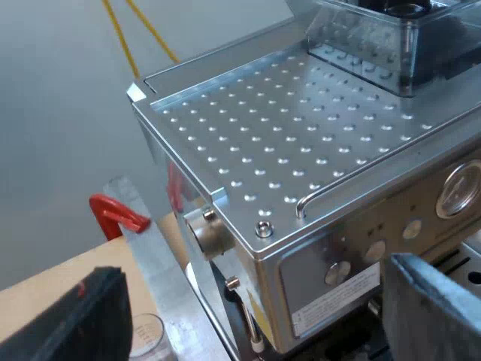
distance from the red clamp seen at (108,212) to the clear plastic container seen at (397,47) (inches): 20.7
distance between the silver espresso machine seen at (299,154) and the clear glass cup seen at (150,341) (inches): 11.2
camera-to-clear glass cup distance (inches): 18.5
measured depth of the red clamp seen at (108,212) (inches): 27.9
